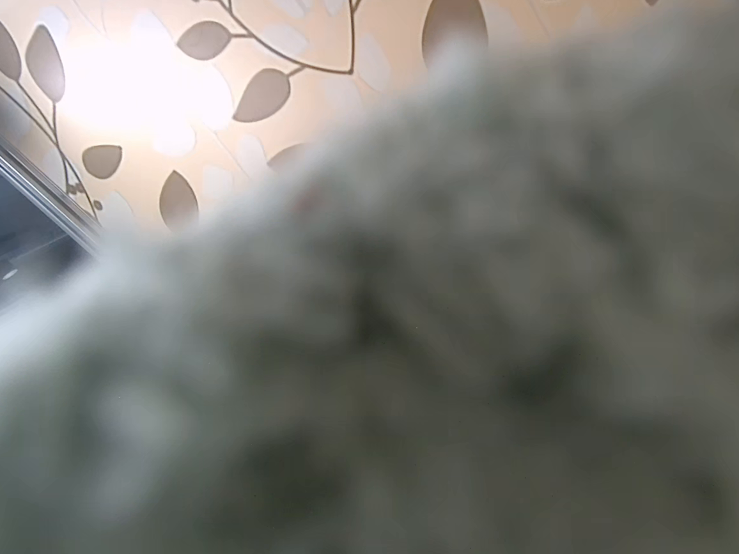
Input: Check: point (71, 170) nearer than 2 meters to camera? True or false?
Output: True
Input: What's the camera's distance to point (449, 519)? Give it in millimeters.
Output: 64 millimeters
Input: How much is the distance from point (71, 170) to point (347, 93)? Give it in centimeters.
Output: 57.3 centimeters
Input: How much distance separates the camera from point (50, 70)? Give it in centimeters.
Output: 85.6 centimeters
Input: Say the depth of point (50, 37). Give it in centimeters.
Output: 83.1 centimeters
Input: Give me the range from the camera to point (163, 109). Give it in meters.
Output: 0.828 meters
